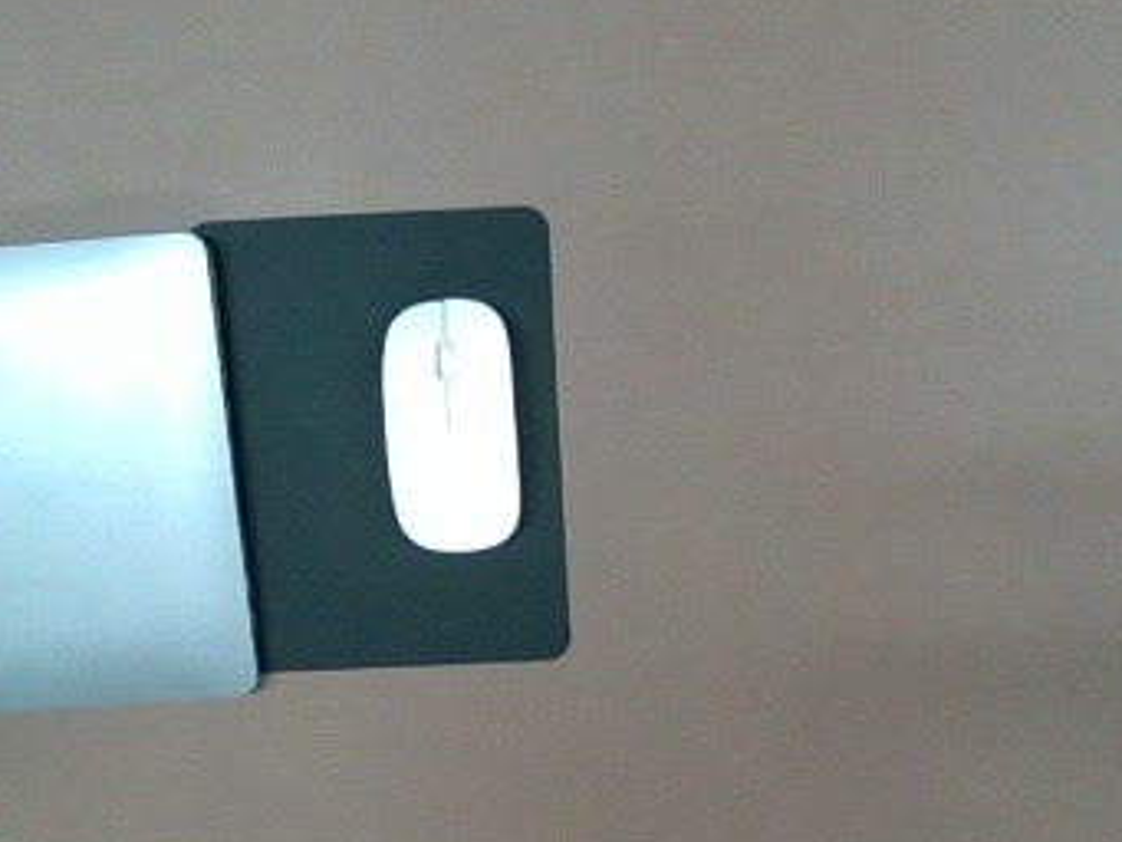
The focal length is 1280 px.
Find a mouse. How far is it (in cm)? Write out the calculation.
Position in the image: (455, 425)
Endpoints: (442, 300), (459, 549)
Size in the image = √((459 - 442)² + (549 - 300)²) = 250 px
True size ≈ 11.3 cm
Depth = focal length · true size / size in the image = 1280 · 11.3 / 250 = 57.9 cm
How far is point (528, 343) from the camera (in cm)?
57.8
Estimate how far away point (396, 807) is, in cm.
61.2
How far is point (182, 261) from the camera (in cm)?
56.2
